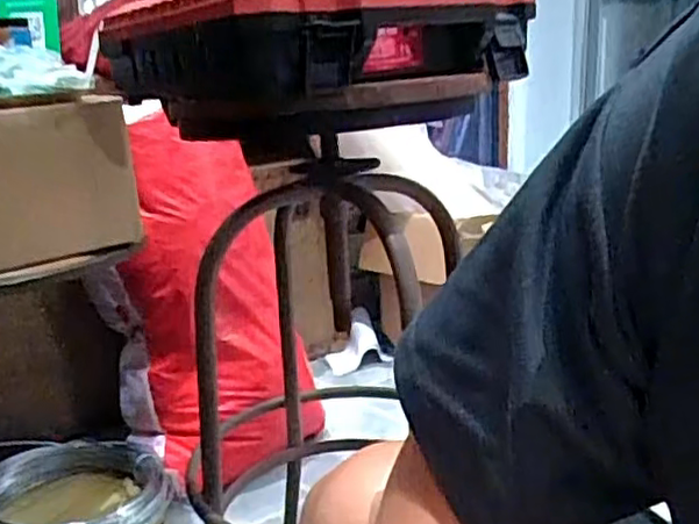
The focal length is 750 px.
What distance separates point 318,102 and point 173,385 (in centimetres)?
84.9

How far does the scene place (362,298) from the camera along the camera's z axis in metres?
1.941

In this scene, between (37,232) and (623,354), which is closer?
(623,354)

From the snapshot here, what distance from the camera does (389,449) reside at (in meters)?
0.500

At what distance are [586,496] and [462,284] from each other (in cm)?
10.6

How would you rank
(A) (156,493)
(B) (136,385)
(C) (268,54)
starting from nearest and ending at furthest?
(C) (268,54) < (A) (156,493) < (B) (136,385)

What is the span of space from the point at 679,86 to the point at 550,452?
0.503 ft

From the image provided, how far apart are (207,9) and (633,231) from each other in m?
0.463

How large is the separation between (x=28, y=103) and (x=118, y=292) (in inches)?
18.98

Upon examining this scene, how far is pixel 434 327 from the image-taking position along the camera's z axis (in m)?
0.370

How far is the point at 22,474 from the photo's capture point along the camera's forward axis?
133.8cm

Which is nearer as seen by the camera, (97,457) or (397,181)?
(397,181)

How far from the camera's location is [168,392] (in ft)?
4.473

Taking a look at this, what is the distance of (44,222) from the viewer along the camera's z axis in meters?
1.041

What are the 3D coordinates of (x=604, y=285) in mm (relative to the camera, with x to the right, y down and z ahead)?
(89, 8, 269)

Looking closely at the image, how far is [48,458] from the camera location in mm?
1368

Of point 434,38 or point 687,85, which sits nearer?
point 687,85

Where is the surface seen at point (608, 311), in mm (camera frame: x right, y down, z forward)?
(91, 18, 268)

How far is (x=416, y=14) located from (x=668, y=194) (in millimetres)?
490

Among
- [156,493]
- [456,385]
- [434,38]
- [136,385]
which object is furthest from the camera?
[136,385]

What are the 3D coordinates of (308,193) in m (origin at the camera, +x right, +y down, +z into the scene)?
(-0.046, -0.076, 0.841)

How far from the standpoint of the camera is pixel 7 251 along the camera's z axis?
41.58 inches

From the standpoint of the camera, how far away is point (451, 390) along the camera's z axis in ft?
1.175
